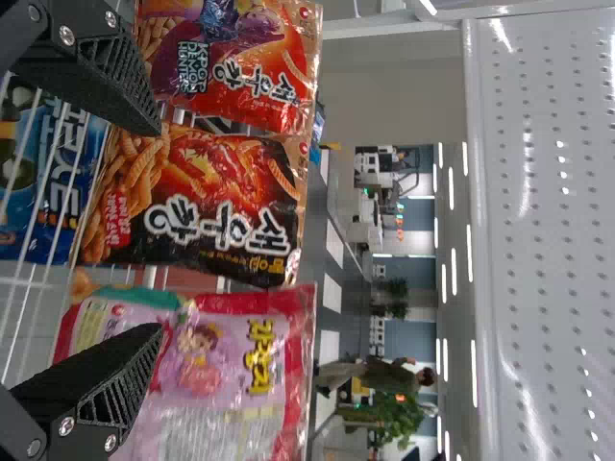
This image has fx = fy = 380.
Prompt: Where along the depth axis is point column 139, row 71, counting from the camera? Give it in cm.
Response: 13.1cm

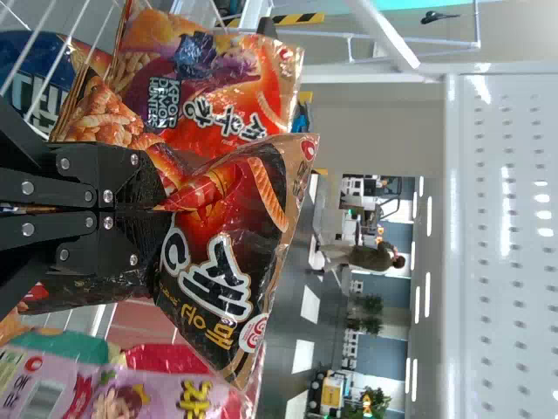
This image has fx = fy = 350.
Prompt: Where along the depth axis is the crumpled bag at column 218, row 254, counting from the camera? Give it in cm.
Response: 15.7cm

